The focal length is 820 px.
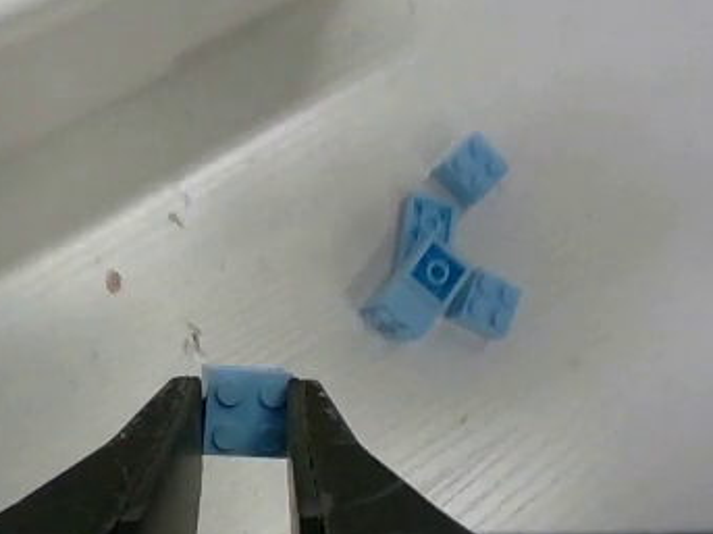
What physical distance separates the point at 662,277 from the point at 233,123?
151 millimetres

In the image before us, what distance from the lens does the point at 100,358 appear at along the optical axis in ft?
0.692

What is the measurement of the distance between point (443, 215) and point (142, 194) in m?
0.091

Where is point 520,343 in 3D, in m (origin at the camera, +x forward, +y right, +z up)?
(0.256, 0.050, -0.024)

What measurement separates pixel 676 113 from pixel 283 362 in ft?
0.549

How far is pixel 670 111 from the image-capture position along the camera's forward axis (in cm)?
29.3

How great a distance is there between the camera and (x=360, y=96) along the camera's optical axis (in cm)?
25.2

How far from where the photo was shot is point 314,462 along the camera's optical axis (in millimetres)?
100

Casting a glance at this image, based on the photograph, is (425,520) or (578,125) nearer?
(425,520)

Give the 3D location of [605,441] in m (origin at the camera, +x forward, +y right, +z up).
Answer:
(0.261, 0.078, -0.055)

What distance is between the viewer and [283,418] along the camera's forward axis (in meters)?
0.144

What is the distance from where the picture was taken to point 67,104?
0.202 meters

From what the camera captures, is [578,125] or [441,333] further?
[578,125]

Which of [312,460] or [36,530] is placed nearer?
[36,530]

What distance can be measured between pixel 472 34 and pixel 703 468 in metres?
0.160

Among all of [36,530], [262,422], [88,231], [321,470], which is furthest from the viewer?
[88,231]

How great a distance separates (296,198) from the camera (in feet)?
0.783

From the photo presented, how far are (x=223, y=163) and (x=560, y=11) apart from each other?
131 mm

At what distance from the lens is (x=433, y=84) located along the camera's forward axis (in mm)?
262

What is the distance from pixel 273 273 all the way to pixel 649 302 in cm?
12.8

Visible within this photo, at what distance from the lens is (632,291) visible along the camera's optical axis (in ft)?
0.900

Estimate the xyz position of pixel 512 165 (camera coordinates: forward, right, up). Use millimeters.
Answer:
(267, 49, 32)

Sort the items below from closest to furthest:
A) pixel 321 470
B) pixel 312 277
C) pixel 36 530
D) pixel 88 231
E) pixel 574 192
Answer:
1. pixel 36 530
2. pixel 321 470
3. pixel 88 231
4. pixel 312 277
5. pixel 574 192
